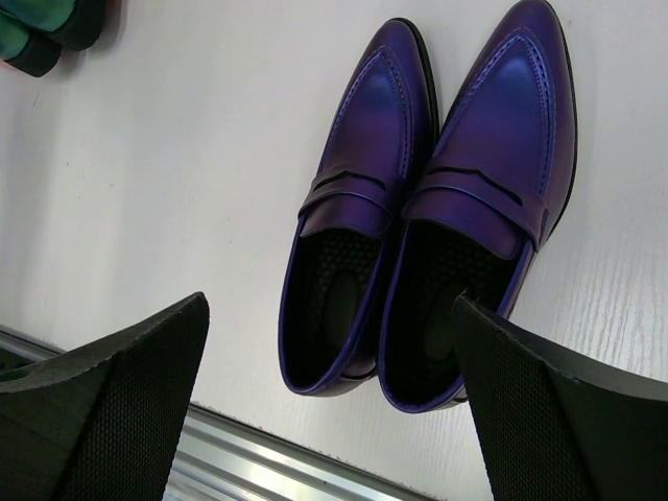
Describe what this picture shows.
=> A pair of shiny purple pointed loafers sits on a pale surface between two dark gripper fingers, with part of a green item in the top left corner.
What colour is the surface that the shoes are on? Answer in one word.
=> White
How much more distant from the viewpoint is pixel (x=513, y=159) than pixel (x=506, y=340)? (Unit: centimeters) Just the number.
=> 16.2
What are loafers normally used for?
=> They are worn on the feet for walking, often with smart clothes.
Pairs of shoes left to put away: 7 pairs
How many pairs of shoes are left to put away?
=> There are 7 pairs left to put away.
